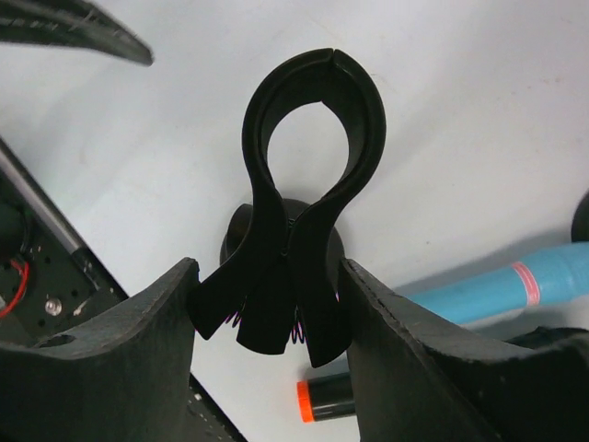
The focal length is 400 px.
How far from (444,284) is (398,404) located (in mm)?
297

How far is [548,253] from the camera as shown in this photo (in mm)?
326

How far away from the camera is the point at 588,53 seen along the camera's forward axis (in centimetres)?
37.8

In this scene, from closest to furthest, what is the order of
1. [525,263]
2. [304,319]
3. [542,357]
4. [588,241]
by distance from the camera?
[542,357]
[304,319]
[525,263]
[588,241]

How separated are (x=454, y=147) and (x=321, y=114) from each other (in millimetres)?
124

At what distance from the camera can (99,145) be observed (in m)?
0.366

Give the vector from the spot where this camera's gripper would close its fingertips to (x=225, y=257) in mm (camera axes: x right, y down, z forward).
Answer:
(-52, 14, 197)

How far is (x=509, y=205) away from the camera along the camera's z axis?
0.364 meters

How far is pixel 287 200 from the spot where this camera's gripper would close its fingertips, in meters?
0.209

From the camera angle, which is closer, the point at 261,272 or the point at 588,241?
the point at 261,272

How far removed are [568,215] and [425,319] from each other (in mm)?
347

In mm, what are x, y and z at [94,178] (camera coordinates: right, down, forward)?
(-190, -41, 364)

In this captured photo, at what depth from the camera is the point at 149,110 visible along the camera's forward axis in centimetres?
37.0

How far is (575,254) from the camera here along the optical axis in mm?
323

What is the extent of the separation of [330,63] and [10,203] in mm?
346

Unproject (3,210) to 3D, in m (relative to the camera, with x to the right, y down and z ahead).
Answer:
(-0.249, -0.009, 0.320)

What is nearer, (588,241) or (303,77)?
(303,77)

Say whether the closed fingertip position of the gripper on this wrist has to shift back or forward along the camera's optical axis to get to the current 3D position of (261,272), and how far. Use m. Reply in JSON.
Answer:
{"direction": "back", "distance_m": 0.025}

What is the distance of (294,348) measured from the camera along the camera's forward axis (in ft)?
1.151

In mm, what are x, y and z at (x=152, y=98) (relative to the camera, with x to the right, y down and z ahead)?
(-137, -118, 371)

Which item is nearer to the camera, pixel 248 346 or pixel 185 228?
pixel 248 346

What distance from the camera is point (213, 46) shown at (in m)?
0.376

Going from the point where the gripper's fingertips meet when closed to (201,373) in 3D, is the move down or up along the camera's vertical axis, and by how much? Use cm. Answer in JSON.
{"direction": "down", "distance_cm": 11.9}

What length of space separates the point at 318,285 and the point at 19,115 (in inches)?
15.29

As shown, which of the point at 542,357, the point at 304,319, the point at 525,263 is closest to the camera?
the point at 542,357

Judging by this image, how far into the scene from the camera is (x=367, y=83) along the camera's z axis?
12.4 cm

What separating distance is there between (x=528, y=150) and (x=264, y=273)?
33.9 cm
